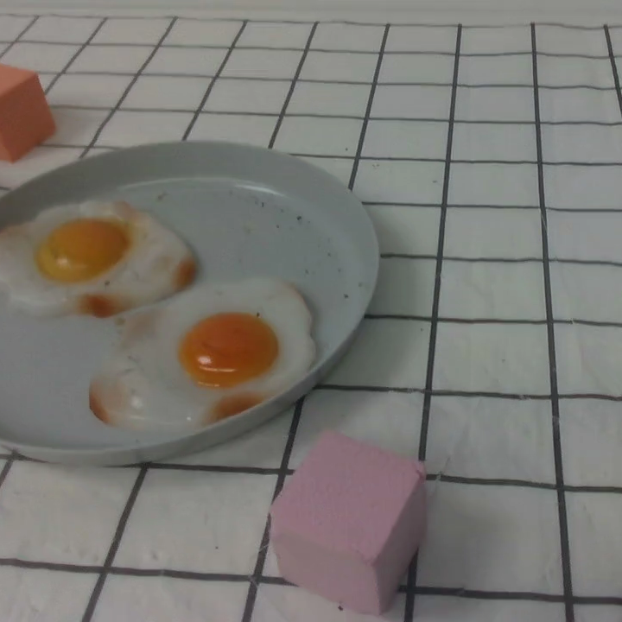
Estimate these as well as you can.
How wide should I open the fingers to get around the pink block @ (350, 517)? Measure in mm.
44
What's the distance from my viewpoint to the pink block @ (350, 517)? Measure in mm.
221
